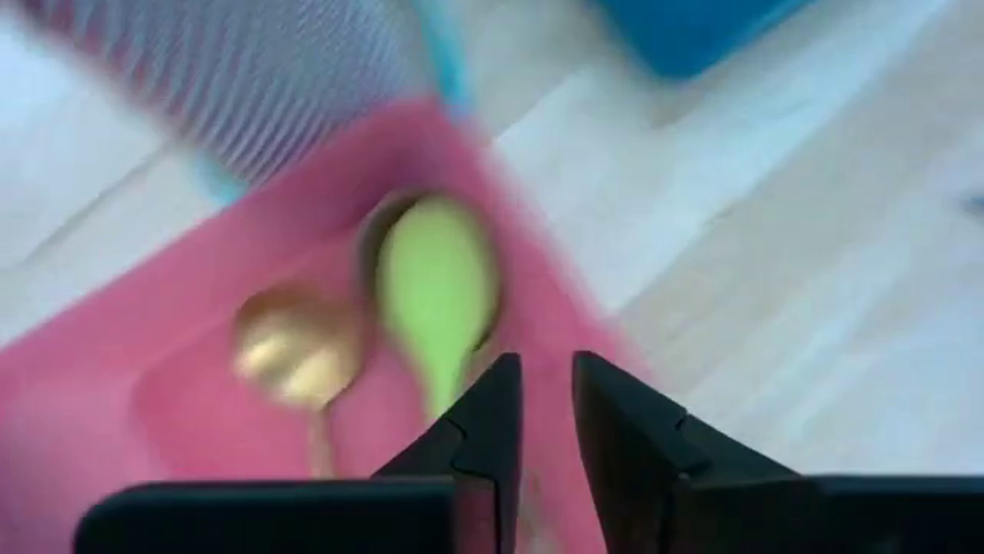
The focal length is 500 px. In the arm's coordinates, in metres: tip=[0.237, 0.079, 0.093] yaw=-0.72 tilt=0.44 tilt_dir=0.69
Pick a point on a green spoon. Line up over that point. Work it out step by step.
Green spoon: pixel (435, 270)
Going straight down, the gripper lands at: (502, 348)
Offset right in the picture ≈ -0.027 m
Offset up in the picture ≈ 0.029 m
Picture right, in the arm's axes = (cos(yaw), sin(yaw)) = (cos(-0.72), sin(-0.72)) = (0.752, -0.659)
Picture up, in the arm's axes = (-sin(yaw), cos(yaw)) = (0.659, 0.752)
Move = offset right * picture right + offset up * picture up = -0.027 * (0.752, -0.659) + 0.029 * (0.659, 0.752) = (-0.001, 0.040) m
Goal = tip + move = (0.237, 0.079) + (-0.001, 0.040) = (0.236, 0.119) m
Distance to move = sqrt((-0.001)^2 + 0.040^2) = 0.040 m
Lined up to begin with (within 0.02 m)? 0.040 >= 0.02, so no
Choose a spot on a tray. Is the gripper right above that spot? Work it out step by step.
Tray: pixel (128, 408)
Going straight down, the gripper lands at: (502, 348)
Offset right in the picture ≈ -0.153 m
Offset up in the picture ≈ -0.025 m
Picture right, in the arm's axes = (cos(yaw), sin(yaw)) = (cos(-0.72), sin(-0.72)) = (0.752, -0.659)
Picture up, in the arm's axes = (-sin(yaw), cos(yaw)) = (0.659, 0.752)
Move = offset right * picture right + offset up * picture up = -0.153 * (0.752, -0.659) + (-0.025) * (0.659, 0.752) = (-0.132, 0.082) m
Goal = tip + move = (0.237, 0.079) + (-0.132, 0.082) = (0.105, 0.161) m
Distance to move = sqrt((-0.132)^2 + 0.082^2) = 0.155 m
Lined up (within 0.02 m)? 0.155 >= 0.02, so no
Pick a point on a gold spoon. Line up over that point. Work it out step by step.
Gold spoon: pixel (299, 331)
Going straight down, the gripper lands at: (502, 348)
Offset right in the picture ≈ -0.079 m
Offset up in the picture ≈ 0.007 m
Picture right, in the arm's axes = (cos(yaw), sin(yaw)) = (cos(-0.72), sin(-0.72)) = (0.752, -0.659)
Picture up, in the arm's axes = (-sin(yaw), cos(yaw)) = (0.659, 0.752)
Move = offset right * picture right + offset up * picture up = -0.079 * (0.752, -0.659) + 0.007 * (0.659, 0.752) = (-0.055, 0.057) m
Goal = tip + move = (0.237, 0.079) + (-0.055, 0.057) = (0.182, 0.136) m
Distance to move = sqrt((-0.055)^2 + 0.057^2) = 0.079 m
Lined up to begin with (within 0.02 m)? 0.079 >= 0.02, so no
